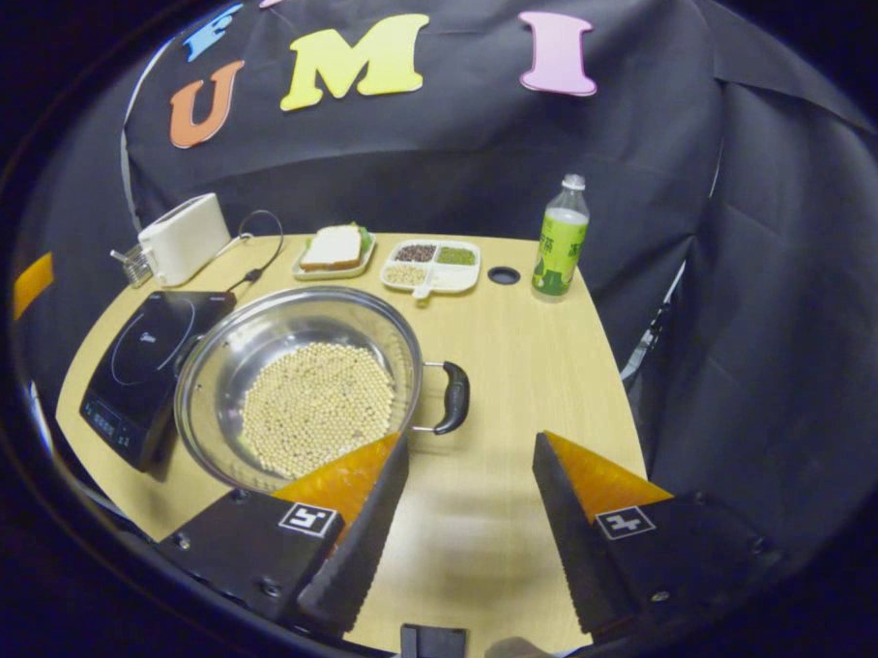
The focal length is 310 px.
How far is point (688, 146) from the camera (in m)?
0.50
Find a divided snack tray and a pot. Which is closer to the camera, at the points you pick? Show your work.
Divided snack tray: at (445, 276), depth ≈ 49.6 cm
Pot: at (295, 318), depth ≈ 34.6 cm
Comparison: 34.6 < 49.6
Closer: pot
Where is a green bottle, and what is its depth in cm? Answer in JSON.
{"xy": [566, 221], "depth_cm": 37.3}
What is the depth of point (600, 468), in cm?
10.2
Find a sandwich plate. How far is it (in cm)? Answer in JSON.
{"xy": [303, 274], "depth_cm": 48.2}
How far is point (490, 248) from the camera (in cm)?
60.2
